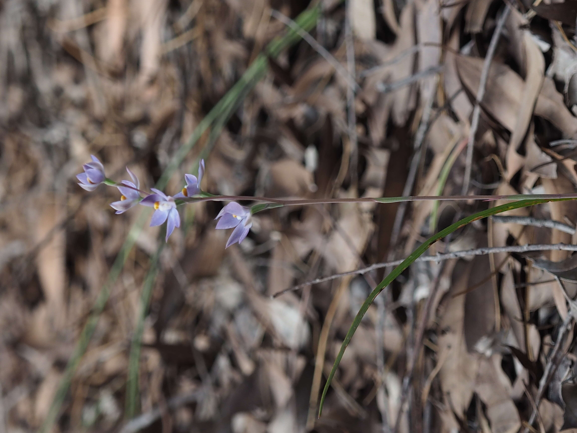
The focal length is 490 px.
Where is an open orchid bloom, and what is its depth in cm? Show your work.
Position in the image: (162, 211)
Edge pixels: (150, 188), (173, 230)
Apparent size = √((173 − 150)² + (230 − 188)²) = 48 px
Real size ≈ 2.3 cm
Depth = focal length × real size ÷ apparent size = 490 × 2.3 ÷ 48 = 23.5 cm
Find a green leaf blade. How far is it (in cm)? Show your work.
Position in the image: (408, 262)
Edge pixels: (318, 408), (573, 198)
Apparent size = √((573 − 318)² + (408 − 198)²) = 330 px
Real size ≈ 16.1 cm
Depth = focal length × real size ÷ apparent size = 490 × 16.1 ÷ 330 = 23.9 cm
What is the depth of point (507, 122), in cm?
36.1
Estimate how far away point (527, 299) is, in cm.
34.4
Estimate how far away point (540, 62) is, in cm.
33.9
